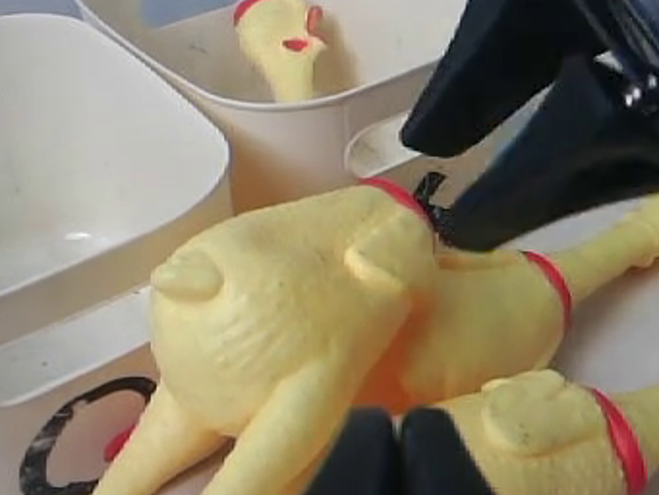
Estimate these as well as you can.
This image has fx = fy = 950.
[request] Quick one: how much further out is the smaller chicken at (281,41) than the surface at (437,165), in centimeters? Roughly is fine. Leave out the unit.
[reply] 12
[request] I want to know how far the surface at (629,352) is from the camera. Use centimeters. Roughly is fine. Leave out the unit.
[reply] 48
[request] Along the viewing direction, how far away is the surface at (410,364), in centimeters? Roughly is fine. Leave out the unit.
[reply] 38
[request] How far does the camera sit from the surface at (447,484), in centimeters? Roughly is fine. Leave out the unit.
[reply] 9
